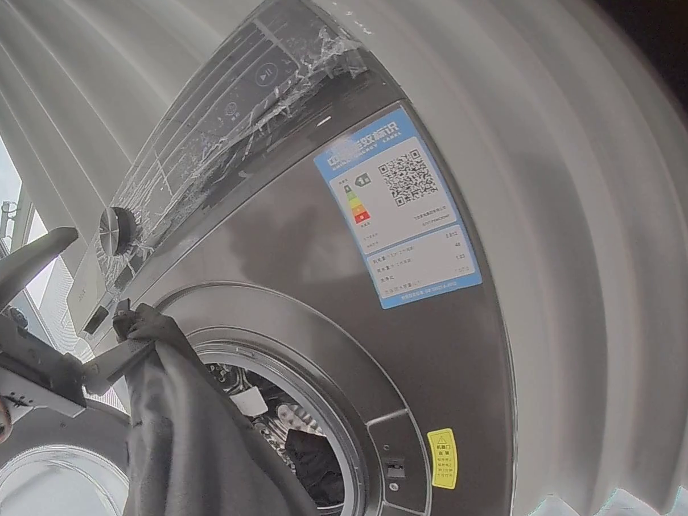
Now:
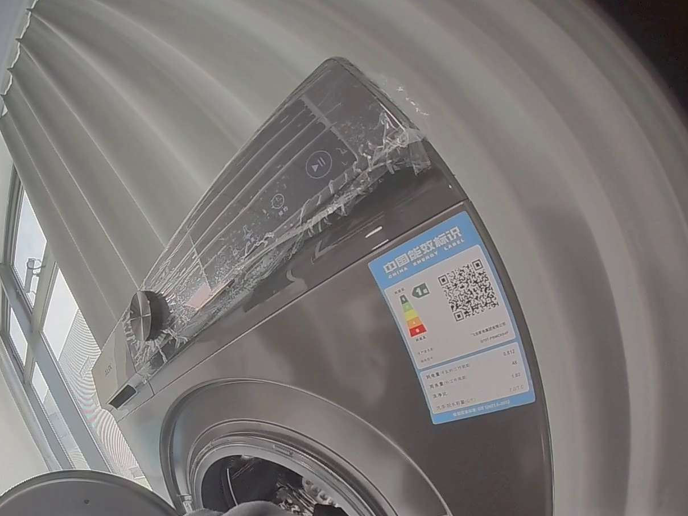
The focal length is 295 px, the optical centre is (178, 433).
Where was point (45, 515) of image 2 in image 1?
[24, 442]
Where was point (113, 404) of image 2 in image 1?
[88, 329]
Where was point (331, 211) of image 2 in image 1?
[277, 112]
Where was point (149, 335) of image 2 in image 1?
[117, 250]
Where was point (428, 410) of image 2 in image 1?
[377, 295]
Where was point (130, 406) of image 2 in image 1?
[103, 329]
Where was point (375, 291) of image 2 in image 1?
[321, 184]
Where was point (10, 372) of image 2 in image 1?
out of view
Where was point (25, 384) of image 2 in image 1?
hidden
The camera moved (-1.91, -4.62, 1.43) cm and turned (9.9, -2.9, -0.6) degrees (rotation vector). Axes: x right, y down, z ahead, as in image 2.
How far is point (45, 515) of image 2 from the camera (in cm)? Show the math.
Same point in image 1: (24, 442)
Lens distortion: too large to triangulate
Depth by eye ≈ 46.3 cm
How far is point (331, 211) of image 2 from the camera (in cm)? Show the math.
Same point in image 1: (277, 112)
Lens distortion: too large to triangulate
Depth by eye ≈ 13.6 cm
